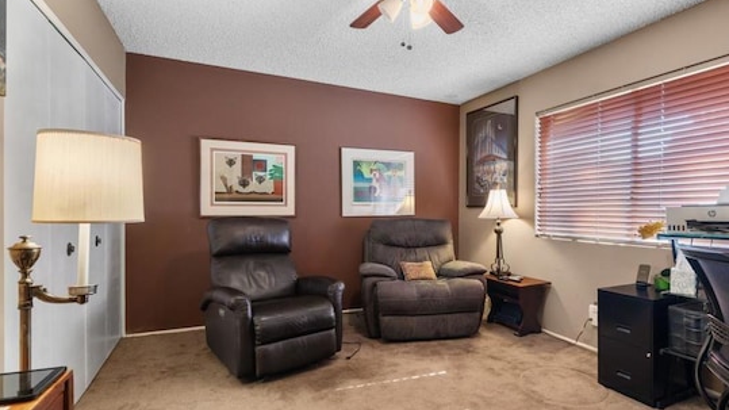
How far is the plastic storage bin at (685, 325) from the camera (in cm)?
222.5
